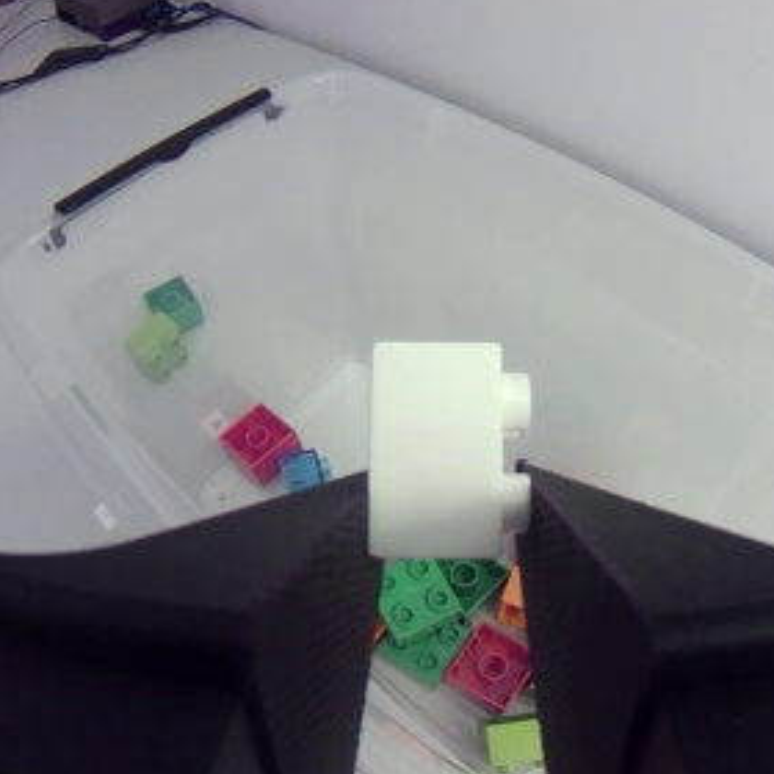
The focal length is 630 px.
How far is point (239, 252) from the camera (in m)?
0.279
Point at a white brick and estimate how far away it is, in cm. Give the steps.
Position in the image: (435, 443)
Edges: (449, 344), (449, 559)
Apparent size = 559 − 344 = 215 px
Physical size ≈ 3.3 cm
Distance = focal length × physical size ÷ apparent size = 630 × 3.3 ÷ 215 = 9.7 cm
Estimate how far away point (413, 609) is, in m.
0.248
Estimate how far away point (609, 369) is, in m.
0.254
